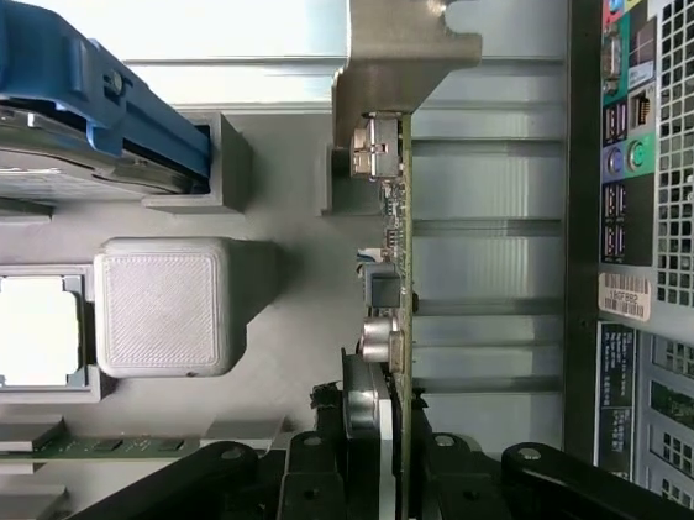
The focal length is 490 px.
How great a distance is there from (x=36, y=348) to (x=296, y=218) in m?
0.135

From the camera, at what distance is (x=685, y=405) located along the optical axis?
198mm

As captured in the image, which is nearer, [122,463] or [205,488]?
[205,488]

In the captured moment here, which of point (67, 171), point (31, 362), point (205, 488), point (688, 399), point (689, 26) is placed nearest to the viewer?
point (205, 488)

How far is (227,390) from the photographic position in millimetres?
239

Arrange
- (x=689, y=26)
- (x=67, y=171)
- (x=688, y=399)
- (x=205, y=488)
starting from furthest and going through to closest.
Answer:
(x=688, y=399)
(x=689, y=26)
(x=67, y=171)
(x=205, y=488)

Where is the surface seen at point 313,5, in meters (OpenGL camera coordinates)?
(-0.017, 0.125, -0.237)

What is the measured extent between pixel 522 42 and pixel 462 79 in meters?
0.035

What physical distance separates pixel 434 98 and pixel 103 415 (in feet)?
0.743

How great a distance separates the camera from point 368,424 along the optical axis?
119 millimetres

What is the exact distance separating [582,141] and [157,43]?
0.686 feet

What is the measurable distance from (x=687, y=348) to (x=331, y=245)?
158mm

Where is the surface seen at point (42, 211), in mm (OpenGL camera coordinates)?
(-144, 23, -227)

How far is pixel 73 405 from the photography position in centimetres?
23.6

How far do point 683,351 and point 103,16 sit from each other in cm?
30.7

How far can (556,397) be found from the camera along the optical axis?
24.6 cm

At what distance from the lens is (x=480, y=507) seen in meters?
0.081

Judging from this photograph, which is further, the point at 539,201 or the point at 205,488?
the point at 539,201

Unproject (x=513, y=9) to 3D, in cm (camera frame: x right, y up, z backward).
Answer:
(8.1, 12.3, -23.7)

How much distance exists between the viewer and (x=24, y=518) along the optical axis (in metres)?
0.217

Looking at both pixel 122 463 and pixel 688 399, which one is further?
pixel 122 463

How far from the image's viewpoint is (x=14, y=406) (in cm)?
23.4

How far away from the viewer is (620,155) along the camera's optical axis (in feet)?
0.694
